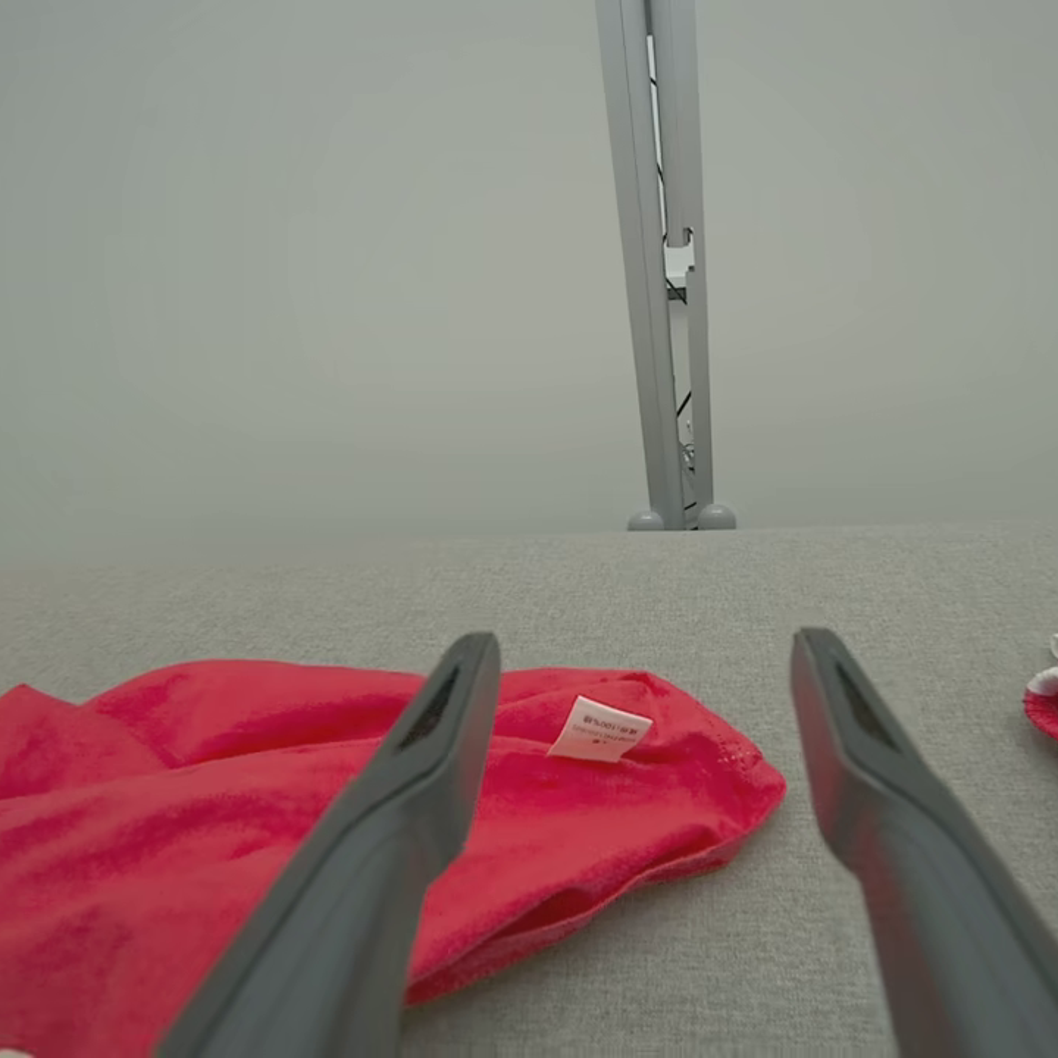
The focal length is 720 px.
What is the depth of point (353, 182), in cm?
62.4
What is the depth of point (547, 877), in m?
0.192
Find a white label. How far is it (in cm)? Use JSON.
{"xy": [597, 728], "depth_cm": 23.5}
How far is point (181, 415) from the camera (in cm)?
75.7
